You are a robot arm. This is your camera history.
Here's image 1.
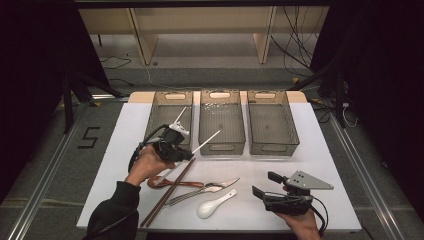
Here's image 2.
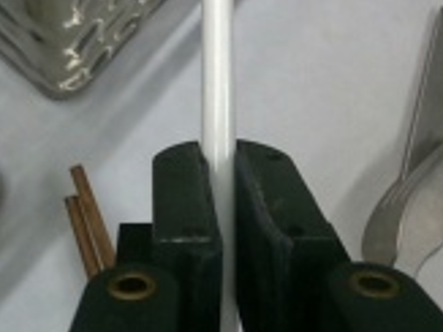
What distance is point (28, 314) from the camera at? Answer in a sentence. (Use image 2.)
I'd say 187 millimetres.
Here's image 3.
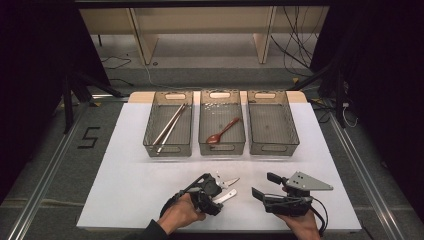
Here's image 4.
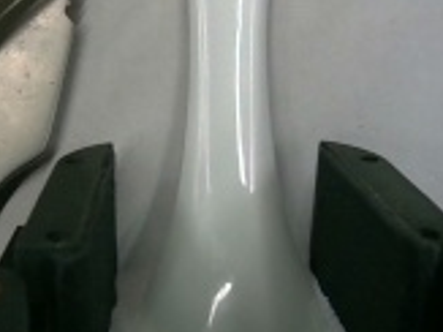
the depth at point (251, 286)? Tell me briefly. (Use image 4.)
Approximately 92 millimetres.
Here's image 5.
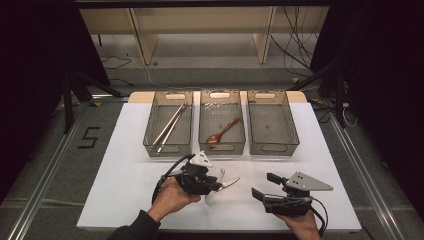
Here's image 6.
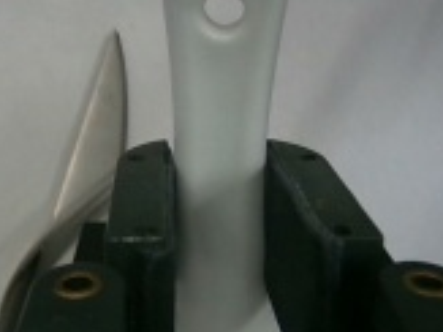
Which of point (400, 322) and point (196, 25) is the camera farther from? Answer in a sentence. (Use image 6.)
Point (196, 25) is deeper.
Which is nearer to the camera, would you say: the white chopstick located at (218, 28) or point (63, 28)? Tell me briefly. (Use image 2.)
Looks like the white chopstick located at (218, 28).
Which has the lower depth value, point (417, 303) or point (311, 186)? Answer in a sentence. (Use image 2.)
Point (417, 303) is closer.
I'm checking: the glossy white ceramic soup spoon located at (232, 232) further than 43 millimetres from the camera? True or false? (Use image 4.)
true
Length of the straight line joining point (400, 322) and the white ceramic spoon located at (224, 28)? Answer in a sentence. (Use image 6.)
That's roughly 51 millimetres.
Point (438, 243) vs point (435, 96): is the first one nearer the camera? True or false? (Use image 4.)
true
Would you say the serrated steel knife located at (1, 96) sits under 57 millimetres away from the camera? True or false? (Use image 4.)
false
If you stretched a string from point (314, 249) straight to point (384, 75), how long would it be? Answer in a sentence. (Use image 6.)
I'd say 176 millimetres.
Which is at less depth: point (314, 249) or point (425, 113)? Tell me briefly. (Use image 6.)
Going with point (314, 249).
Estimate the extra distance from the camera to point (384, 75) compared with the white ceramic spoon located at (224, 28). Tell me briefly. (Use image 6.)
146 millimetres more distance.
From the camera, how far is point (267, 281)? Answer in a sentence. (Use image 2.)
I'd say 80 millimetres.
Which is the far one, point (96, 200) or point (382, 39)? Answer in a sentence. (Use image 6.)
Point (382, 39) is the farther one.
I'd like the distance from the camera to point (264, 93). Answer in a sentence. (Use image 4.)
Point (264, 93) sits about 112 millimetres away.
